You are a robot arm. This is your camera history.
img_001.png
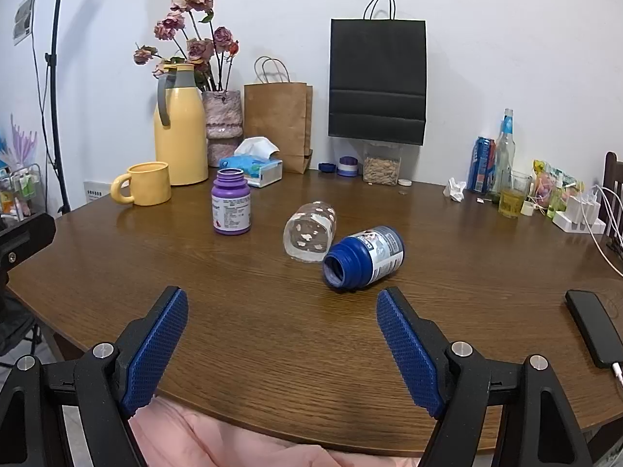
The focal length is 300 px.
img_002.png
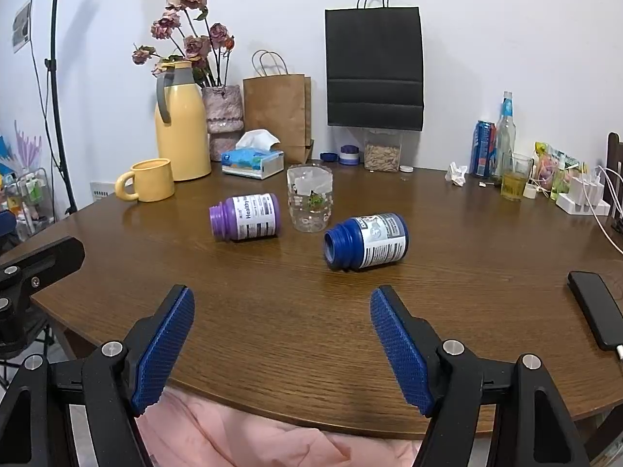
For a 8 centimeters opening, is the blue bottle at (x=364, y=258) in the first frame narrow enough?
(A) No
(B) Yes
B
